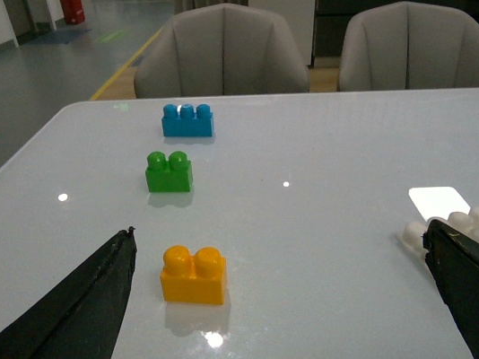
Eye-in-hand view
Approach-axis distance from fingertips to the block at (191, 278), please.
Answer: 167 mm along the approach axis.
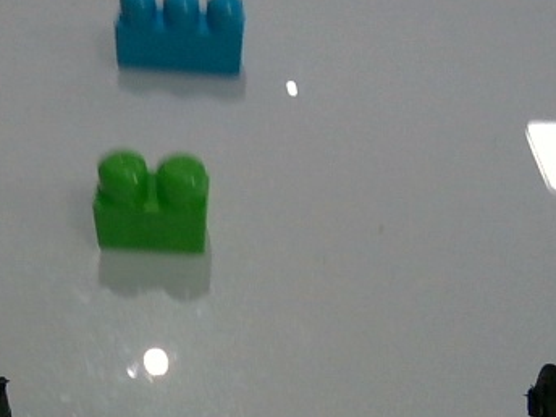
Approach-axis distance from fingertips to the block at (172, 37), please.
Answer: 414 mm along the approach axis.
